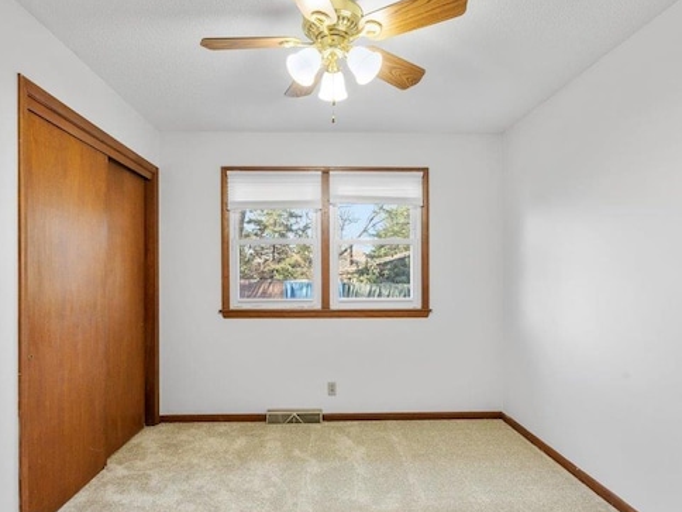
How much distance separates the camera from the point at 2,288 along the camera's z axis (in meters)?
1.80

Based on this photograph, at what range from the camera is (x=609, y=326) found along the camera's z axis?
7.88 feet

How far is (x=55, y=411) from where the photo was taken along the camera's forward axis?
218 cm

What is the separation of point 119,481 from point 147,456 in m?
0.37

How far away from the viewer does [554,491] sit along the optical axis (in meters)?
2.45

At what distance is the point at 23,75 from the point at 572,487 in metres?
3.78

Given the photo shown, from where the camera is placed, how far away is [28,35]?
202cm

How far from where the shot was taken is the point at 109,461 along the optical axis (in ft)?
9.17

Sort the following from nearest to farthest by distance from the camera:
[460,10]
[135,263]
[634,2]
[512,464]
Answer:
[460,10] → [634,2] → [512,464] → [135,263]

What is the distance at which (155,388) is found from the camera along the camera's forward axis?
350 centimetres

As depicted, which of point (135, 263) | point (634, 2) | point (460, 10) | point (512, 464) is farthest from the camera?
point (135, 263)

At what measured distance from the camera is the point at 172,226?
144 inches

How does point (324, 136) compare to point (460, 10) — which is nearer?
point (460, 10)

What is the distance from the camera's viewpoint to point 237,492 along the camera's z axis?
94.1 inches

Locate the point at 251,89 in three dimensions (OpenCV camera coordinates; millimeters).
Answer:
(-621, -1142, 2864)

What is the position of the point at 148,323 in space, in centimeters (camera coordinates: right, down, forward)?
(-169, 60, 353)

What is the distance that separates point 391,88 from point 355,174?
1047 mm

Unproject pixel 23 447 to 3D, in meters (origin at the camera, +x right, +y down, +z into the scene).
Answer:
(-1.52, 0.92, 1.87)

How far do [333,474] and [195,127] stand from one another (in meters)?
3.01

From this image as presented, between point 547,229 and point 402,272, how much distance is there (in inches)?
50.2

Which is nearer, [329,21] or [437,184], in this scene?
[329,21]

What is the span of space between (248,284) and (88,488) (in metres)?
1.93

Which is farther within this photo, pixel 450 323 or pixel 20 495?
pixel 450 323
